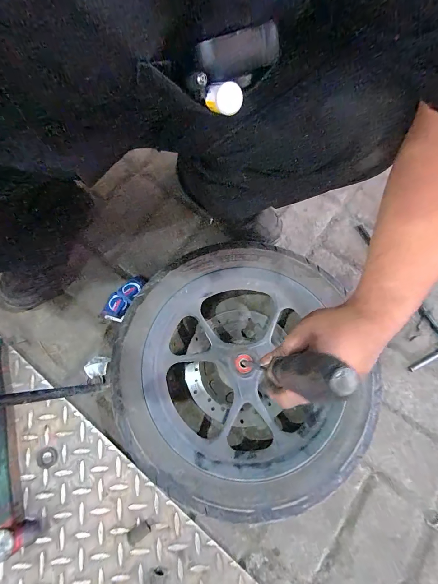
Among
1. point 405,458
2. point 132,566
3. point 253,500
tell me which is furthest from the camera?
point 405,458

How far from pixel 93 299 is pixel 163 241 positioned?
19.4 centimetres

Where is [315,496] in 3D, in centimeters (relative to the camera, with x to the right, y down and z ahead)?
(13.5, 28.6, 39.8)

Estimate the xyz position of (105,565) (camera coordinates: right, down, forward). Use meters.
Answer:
(-0.176, 0.425, 0.442)

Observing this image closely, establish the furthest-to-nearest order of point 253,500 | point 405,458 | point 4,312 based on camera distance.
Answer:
1. point 4,312
2. point 405,458
3. point 253,500

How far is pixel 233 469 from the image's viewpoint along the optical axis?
1.367 feet

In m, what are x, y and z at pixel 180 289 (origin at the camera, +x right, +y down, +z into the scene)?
(-0.066, -0.005, 0.490)

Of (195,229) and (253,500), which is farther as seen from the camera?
(195,229)

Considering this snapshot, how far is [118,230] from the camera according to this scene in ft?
2.112

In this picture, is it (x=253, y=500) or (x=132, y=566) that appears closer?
(x=253, y=500)

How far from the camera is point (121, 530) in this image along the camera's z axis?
455 millimetres

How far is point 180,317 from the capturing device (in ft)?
1.646

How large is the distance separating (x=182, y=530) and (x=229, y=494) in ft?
0.452

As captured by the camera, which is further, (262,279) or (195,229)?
(195,229)

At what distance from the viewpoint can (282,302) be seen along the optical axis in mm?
515

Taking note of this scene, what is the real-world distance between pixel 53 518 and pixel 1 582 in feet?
0.336

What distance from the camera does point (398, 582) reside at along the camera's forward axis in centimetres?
44.2

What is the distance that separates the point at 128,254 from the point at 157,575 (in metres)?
0.563

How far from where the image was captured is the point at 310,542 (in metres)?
0.466

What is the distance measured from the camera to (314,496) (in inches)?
15.67

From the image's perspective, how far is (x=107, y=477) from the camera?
0.482 meters

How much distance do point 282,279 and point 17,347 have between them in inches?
20.49

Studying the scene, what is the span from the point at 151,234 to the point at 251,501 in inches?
20.83
